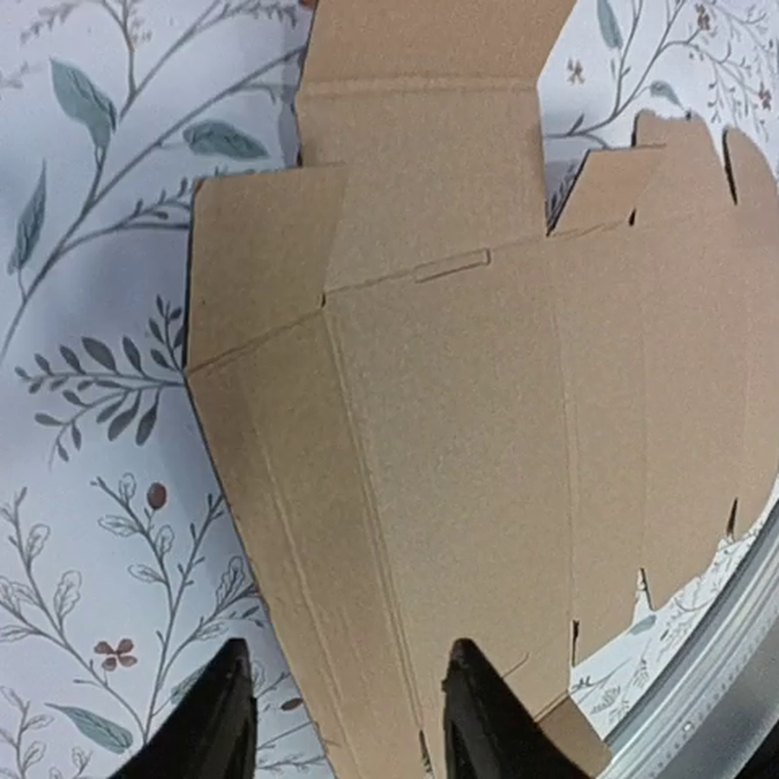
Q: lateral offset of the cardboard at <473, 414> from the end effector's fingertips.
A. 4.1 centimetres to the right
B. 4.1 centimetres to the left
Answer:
A
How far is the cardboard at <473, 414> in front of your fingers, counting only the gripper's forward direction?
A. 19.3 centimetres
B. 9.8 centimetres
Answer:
B
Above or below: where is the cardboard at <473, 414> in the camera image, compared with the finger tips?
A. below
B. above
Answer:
B
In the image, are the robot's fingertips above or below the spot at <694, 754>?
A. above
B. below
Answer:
A
